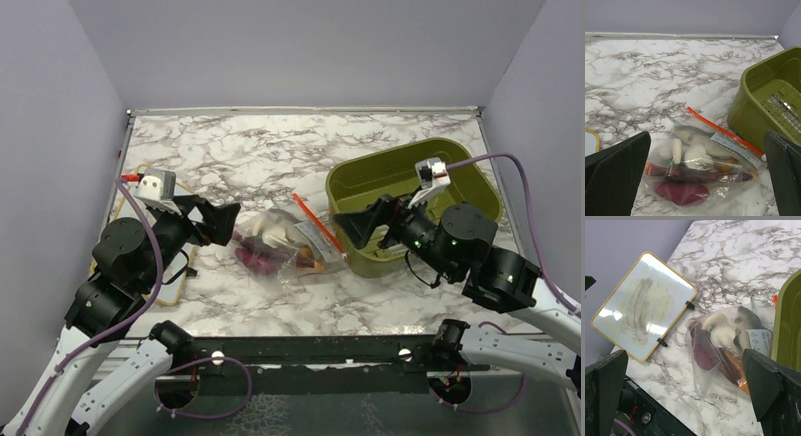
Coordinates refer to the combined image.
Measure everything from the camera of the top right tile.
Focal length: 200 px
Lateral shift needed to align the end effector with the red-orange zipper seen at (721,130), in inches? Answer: Looks like 1.0 in right.
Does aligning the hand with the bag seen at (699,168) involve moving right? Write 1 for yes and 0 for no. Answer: 0
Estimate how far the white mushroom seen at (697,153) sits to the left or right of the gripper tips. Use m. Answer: 0.034 m left, approximately.
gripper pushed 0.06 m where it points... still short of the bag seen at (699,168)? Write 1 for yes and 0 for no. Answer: 1
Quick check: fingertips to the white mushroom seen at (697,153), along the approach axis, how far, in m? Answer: Roughly 0.120 m.
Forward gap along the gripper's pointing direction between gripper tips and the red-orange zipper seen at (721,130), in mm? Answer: The red-orange zipper seen at (721,130) is 219 mm ahead.
